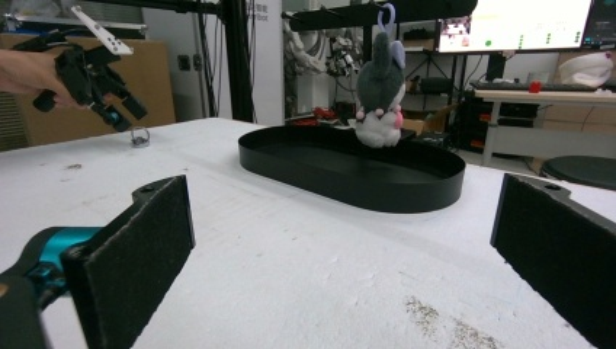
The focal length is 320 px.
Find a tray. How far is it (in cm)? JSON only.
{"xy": [366, 185], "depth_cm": 28.9}
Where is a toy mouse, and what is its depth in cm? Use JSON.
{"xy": [381, 90], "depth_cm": 35.0}
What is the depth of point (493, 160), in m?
2.336
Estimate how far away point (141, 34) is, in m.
2.097
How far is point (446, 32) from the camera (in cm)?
154.5
